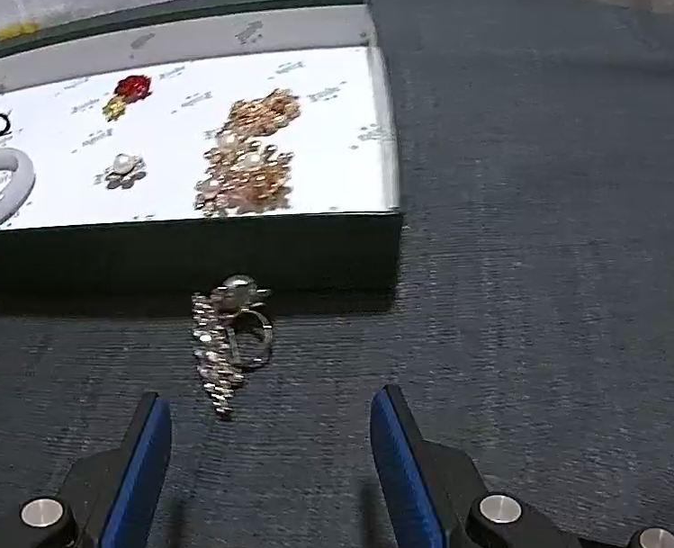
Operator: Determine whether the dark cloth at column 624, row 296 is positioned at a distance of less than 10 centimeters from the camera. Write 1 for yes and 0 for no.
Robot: 0
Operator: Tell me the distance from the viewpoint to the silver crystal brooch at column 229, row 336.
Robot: 17 centimeters
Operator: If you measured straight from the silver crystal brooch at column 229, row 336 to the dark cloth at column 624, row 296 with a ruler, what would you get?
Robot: 14 centimeters
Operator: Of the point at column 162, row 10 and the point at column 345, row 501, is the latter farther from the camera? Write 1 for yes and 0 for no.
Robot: 0
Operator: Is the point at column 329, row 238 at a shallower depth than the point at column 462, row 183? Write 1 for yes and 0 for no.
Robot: 1
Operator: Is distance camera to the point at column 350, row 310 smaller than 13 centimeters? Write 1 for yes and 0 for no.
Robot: 0
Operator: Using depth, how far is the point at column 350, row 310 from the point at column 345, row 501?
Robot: 7 centimeters
